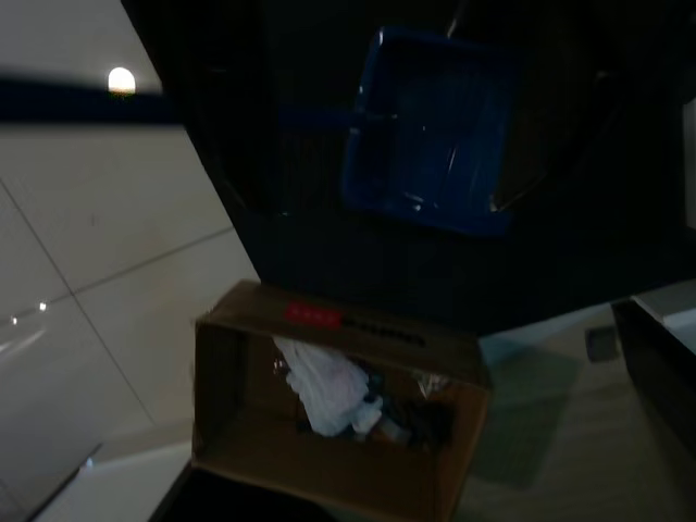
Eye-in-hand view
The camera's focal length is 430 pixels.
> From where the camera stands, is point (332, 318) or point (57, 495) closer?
point (332, 318)
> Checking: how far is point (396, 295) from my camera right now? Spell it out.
seventy-four centimetres
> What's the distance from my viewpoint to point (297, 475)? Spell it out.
seventy centimetres
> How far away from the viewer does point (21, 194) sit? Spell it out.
seventy-eight centimetres
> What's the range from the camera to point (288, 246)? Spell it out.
seventy-four centimetres
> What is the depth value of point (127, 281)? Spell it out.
eighty centimetres
